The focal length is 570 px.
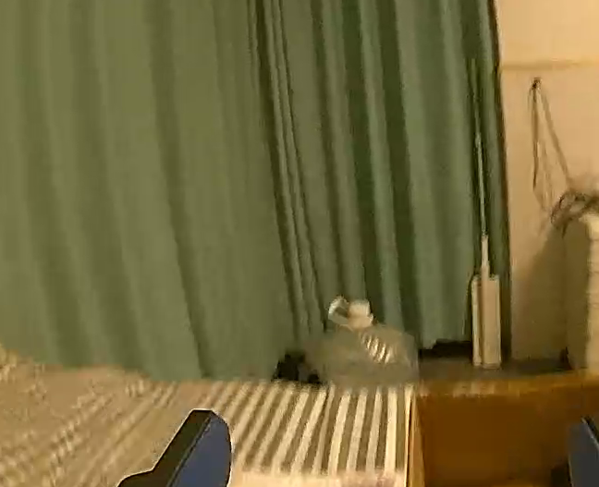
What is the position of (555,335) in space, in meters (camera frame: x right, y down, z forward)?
(1.016, 0.369, 2.092)

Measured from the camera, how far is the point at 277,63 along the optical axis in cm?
224.1

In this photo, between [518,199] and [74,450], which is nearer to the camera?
[74,450]

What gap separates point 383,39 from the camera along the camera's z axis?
84.47 inches

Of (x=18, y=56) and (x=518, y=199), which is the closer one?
(x=18, y=56)

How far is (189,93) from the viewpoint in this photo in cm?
171.5

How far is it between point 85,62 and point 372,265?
4.752 feet

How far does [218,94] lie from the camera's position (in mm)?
1899

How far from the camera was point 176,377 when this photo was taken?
1563mm

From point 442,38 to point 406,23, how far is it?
0.153 meters

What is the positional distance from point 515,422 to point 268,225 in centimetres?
192.9

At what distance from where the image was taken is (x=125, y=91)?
141.0cm

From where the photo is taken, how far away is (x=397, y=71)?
83.66 inches

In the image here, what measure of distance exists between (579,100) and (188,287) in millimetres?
1527

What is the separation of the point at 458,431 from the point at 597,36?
1.960m

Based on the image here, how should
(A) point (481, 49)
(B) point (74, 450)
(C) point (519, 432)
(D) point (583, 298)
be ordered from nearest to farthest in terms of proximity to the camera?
(C) point (519, 432) → (B) point (74, 450) → (D) point (583, 298) → (A) point (481, 49)

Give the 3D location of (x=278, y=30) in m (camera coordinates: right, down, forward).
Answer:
(-0.107, -0.867, 2.222)

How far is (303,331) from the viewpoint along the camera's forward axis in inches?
95.22

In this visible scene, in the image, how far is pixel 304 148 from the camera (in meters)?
2.319

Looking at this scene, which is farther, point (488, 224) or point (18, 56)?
point (488, 224)

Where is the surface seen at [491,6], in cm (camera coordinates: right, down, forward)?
(70.0, -92.2, 195.5)

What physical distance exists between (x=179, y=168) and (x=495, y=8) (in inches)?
51.66

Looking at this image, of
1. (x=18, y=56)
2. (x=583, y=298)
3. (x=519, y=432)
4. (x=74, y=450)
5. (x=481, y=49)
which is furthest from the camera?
(x=481, y=49)
